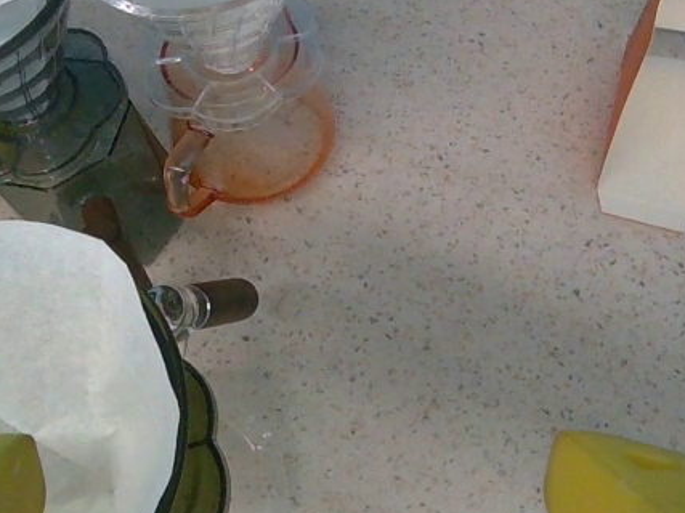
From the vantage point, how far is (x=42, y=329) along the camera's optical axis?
6.63 inches

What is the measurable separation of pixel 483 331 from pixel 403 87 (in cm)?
17.2

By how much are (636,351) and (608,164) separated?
0.111 meters

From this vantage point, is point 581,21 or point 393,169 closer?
point 393,169

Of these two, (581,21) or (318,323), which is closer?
(318,323)

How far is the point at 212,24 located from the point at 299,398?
0.191 metres

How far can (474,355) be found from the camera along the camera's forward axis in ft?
1.116

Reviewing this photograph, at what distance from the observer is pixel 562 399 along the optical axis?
1.081ft

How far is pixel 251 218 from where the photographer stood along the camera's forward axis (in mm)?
380

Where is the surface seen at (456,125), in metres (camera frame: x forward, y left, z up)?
(0.403, -0.071, 0.083)

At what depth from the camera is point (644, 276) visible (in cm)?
35.6

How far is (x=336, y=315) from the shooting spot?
35.2cm

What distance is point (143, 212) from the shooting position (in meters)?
0.347

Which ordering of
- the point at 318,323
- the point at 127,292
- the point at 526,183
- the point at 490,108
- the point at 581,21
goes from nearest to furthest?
the point at 127,292 < the point at 318,323 < the point at 526,183 < the point at 490,108 < the point at 581,21

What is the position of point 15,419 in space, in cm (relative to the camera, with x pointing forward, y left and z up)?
(17.9, 9.7, -4.8)

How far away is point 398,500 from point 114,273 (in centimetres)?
21.3

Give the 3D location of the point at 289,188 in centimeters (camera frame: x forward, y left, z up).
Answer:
(38.4, 3.3, 4.2)

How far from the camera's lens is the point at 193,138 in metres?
0.321

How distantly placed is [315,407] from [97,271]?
0.642 feet

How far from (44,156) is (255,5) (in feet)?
0.412

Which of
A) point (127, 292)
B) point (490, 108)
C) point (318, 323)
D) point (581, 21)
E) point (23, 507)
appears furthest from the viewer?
point (581, 21)

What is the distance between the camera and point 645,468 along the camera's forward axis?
0.266 ft

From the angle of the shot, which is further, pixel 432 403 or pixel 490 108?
pixel 490 108
